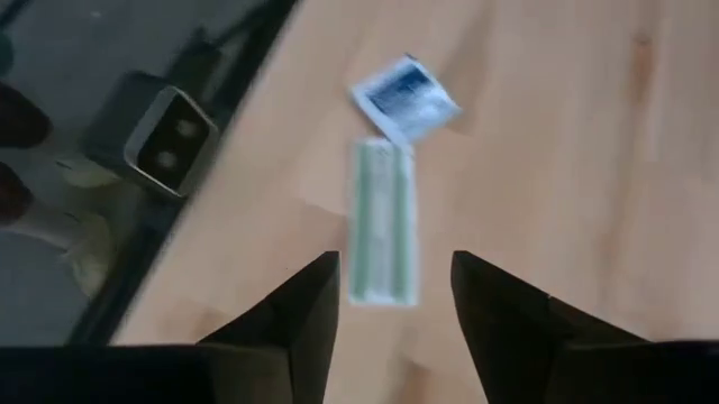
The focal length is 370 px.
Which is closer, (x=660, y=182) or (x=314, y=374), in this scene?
(x=314, y=374)

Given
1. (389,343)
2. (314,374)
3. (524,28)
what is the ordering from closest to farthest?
(314,374), (389,343), (524,28)

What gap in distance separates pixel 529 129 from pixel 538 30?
7.4 cm

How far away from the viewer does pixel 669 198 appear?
195mm

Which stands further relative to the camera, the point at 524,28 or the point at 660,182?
the point at 524,28

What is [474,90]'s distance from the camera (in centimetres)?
22.0

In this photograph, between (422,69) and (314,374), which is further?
(422,69)

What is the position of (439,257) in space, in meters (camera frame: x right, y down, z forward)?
(0.038, 0.029, 0.188)

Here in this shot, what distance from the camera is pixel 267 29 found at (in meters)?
0.238

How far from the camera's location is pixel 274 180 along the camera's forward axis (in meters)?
0.203

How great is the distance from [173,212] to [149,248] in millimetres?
22

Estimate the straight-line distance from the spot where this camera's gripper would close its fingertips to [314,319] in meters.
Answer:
0.042

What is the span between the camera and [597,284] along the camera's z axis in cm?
18.2

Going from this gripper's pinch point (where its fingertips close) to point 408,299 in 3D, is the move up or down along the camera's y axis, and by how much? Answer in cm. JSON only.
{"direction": "down", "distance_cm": 3.0}

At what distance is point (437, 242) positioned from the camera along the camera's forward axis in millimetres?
190

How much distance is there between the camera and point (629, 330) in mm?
174

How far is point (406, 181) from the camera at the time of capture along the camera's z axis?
0.661 feet

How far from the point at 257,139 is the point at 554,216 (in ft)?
0.558

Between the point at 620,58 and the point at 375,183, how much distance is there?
174mm

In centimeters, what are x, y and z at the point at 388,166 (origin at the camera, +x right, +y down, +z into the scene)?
(1.2, -2.0, 20.4)

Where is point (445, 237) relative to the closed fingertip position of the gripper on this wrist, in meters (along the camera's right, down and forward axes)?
(0.031, 0.000, 0.082)

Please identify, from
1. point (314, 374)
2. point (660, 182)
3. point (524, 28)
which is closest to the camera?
point (314, 374)

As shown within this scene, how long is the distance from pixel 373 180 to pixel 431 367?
99 millimetres

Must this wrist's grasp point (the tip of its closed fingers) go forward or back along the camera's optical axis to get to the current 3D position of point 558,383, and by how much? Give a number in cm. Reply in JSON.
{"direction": "back", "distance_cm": 5.2}

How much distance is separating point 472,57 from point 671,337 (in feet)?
0.601

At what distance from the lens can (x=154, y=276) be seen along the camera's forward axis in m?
0.187

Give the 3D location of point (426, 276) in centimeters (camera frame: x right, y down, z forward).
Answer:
(3.0, 3.8, 18.5)
